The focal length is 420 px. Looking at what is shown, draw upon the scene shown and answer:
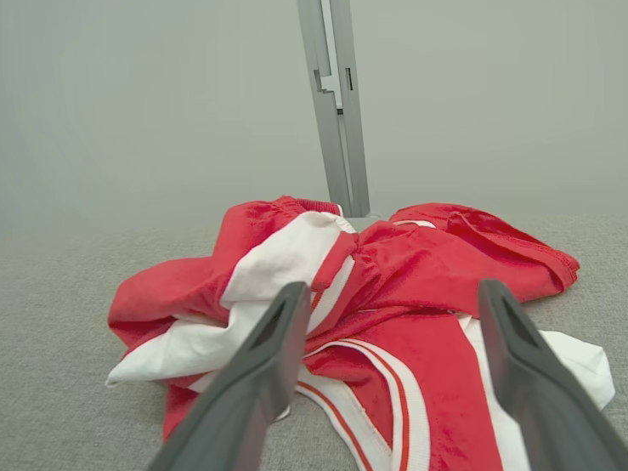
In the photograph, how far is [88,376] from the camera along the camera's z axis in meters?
0.31

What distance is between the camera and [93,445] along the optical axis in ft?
0.85

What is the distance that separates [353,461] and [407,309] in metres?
0.09

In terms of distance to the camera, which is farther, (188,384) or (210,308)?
(188,384)

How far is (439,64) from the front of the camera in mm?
659

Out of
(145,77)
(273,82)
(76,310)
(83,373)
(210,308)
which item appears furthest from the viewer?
(145,77)

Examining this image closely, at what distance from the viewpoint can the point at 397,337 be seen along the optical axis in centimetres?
24.2

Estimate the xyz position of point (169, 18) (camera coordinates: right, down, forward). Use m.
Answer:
(-0.234, -0.357, 0.748)

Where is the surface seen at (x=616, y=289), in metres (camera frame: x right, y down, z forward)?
(0.233, 0.041, 0.292)

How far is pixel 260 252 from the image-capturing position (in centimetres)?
22.3

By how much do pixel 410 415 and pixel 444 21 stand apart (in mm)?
619

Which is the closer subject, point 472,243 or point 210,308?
point 210,308

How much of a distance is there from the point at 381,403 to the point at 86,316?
11.14 inches

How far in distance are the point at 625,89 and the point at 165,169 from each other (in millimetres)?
827

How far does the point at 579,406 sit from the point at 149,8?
0.85m

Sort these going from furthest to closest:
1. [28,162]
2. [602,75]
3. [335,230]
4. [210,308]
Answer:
[28,162] → [602,75] → [335,230] → [210,308]

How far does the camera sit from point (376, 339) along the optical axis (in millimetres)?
244

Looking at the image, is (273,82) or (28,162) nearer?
(273,82)

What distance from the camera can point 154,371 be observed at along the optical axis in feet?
0.76

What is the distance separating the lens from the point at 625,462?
0.176 feet

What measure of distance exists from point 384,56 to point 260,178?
1.050 ft

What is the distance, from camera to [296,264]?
0.22 meters

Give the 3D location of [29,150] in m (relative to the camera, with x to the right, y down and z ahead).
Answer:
(-0.577, -0.171, 0.950)
